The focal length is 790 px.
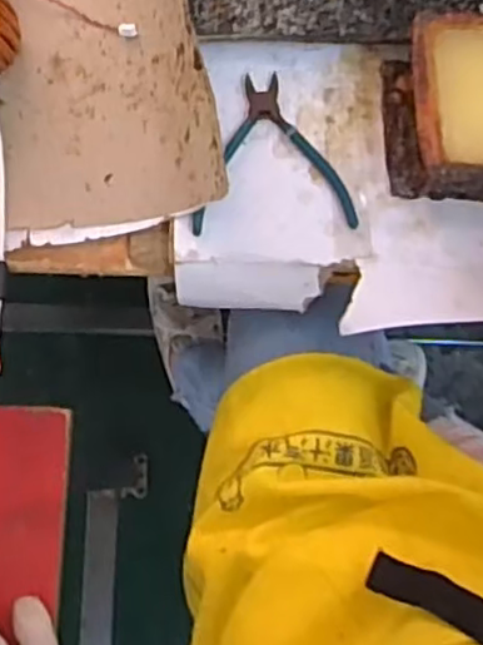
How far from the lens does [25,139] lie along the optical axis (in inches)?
26.23

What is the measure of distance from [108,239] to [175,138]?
0.101 m

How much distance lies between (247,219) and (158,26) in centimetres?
18.9

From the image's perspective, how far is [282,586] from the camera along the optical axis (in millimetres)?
569

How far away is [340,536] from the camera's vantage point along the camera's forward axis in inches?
22.55

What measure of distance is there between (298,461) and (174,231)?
196 millimetres

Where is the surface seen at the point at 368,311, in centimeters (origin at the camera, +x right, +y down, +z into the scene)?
(9.4, -1.0, 59.9)

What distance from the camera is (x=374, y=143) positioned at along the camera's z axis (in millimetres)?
638

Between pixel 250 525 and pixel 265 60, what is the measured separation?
366 mm

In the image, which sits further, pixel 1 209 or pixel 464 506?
pixel 1 209

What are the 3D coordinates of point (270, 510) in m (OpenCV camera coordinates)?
(0.020, 0.128, 0.586)

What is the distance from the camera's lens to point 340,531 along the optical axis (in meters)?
0.575

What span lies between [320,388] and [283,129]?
0.693 feet

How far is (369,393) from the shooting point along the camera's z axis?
0.669 metres

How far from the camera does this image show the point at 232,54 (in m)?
0.642

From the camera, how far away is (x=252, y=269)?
24.68 inches

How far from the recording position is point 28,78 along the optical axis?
67.5 cm

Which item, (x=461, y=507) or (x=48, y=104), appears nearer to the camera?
(x=461, y=507)

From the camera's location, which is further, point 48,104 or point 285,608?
point 48,104

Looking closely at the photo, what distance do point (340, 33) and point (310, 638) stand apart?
1.494ft

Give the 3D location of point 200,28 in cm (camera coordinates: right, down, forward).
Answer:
(-3.5, -25.3, 65.0)
